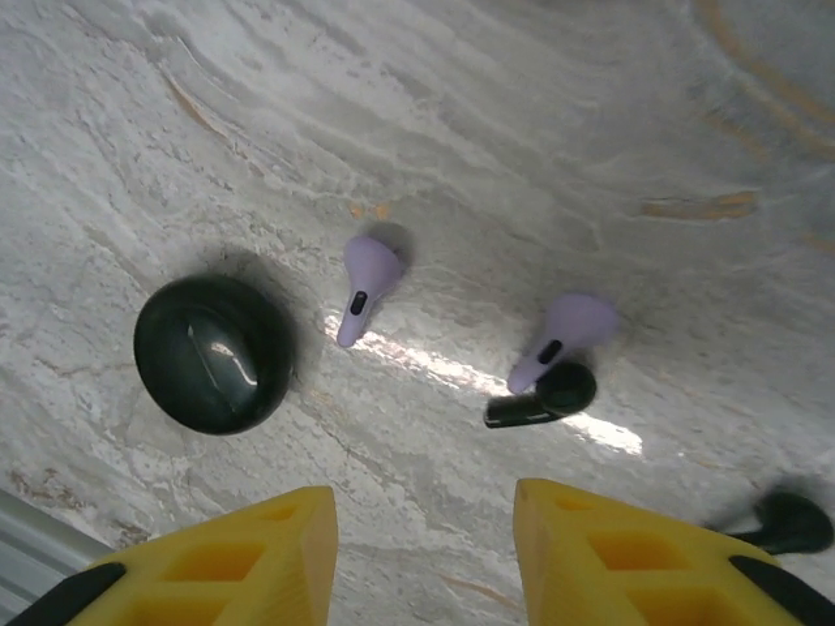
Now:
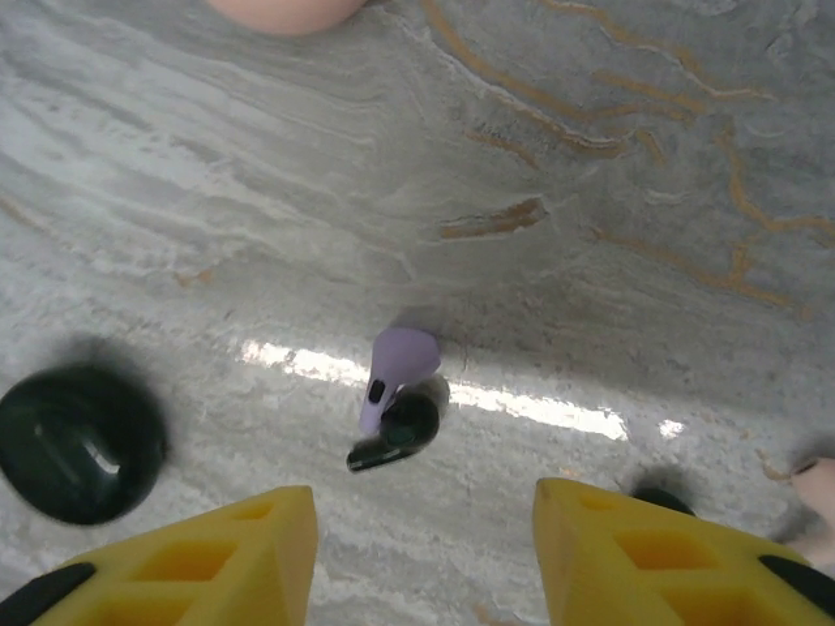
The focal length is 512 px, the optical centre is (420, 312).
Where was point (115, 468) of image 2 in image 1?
[255, 381]
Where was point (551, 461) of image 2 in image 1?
[690, 450]
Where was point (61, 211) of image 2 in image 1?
[246, 121]
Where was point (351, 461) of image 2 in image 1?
[490, 417]
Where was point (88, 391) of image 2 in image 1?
[239, 303]
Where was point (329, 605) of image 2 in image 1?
[418, 551]
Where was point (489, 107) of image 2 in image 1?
[731, 92]
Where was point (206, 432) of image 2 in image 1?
[338, 363]
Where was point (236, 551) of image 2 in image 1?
on the gripper
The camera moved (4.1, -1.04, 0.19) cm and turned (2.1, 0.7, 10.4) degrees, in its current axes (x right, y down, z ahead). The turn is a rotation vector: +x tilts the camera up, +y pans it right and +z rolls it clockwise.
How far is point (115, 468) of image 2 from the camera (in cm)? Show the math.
In image 1: (255, 381)
Lens distortion: small
Without the rotation = (255, 381) rotated by (-2.1, -0.7, -10.4) degrees = (264, 430)
Shift in x = 264 − 115 = 149 px
Pixels from centre = 264 − 420 = -156 px
Depth = (focal length × move right − pixels from centre × move ahead) ÷ shift = (512 × 4.1 − (-156) × 0.19) ÷ 149 = (2099.2 − (-29.64)) ÷ 149 = 2128.84 ÷ 149 = 14.3 cm
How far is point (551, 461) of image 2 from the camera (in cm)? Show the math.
In image 1: (690, 450)
Lens distortion: small
Without the rotation = (690, 450) rotated by (-2.1, -0.7, -10.4) degrees = (707, 418)
Shift in x = 707 − 551 = 156 px
Pixels from centre = 707 − 420 = 287 px
Depth = (focal length × move right − pixels from centre × move ahead) ÷ shift = (512 × 4.1 − 287 × 0.19) ÷ 156 = (2099.2 − 54.53) ÷ 156 = 2044.67 ÷ 156 = 13.1 cm
